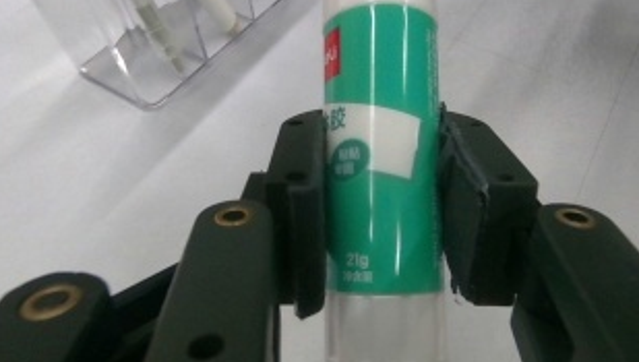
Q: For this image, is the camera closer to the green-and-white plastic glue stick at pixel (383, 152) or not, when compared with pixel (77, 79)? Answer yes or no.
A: yes
